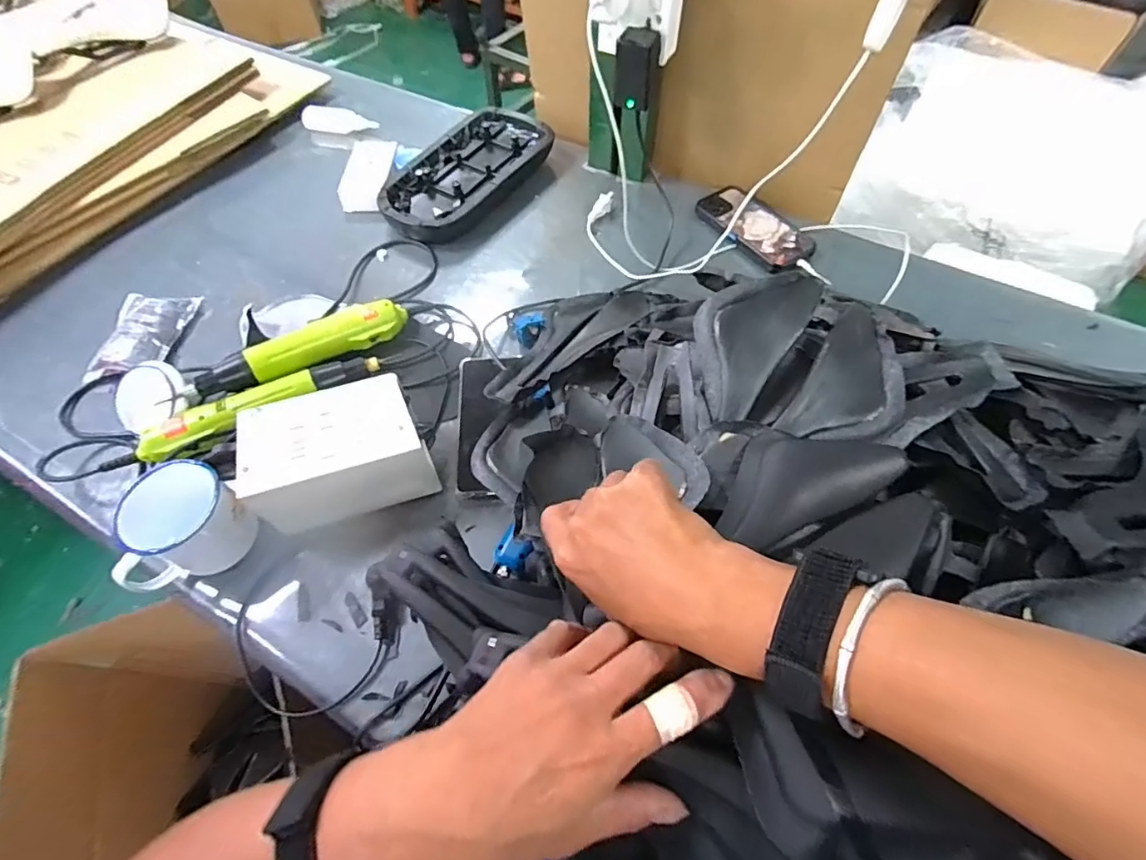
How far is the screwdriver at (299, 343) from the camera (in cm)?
60.9
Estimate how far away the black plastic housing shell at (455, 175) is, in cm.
79.3
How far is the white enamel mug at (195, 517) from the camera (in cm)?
50.5
